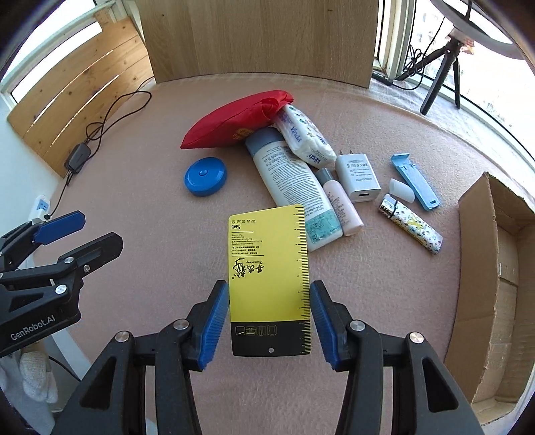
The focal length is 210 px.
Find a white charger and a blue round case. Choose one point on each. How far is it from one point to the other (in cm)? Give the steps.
White charger: at (357, 177), depth ~ 18.0 cm
Blue round case: at (205, 180), depth ~ 21.2 cm
Gap in the image plane ~ 15.4 cm
Depth gap = 21.2 - 18.0 = 3.2 cm
Straight-line distance = sqrt(gap in the image plane**2 + depth gap**2) = sqrt(15.4**2 + 3.2**2) = 15.7 cm
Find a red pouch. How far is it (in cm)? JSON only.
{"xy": [234, 120], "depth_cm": 18.1}
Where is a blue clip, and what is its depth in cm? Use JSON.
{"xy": [414, 182], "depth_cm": 18.6}
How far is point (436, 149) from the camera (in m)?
0.213
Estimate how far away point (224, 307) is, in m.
0.106
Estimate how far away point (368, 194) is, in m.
0.183
